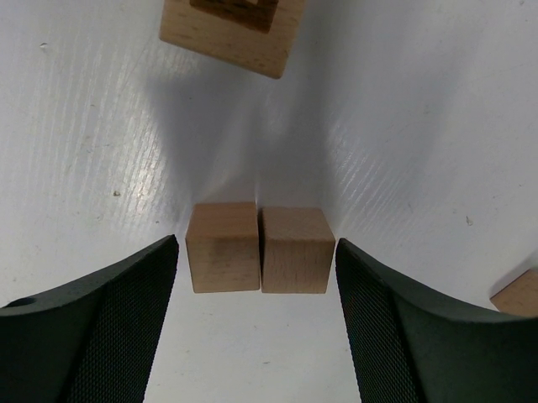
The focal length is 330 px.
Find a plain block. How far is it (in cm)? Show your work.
Position in the image: (249, 34)
Endpoints: (161, 39), (293, 39)
Size in pixels = 293 - 161 = 132 px
Real size ≈ 3.0 cm
Depth = focal length × real size / size in pixels = 330 × 3.0 / 132 = 7.5 cm
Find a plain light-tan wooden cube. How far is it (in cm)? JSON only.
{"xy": [223, 238], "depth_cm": 13.4}
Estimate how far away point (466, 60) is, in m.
0.136
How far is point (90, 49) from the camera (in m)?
0.125
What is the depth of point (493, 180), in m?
0.163
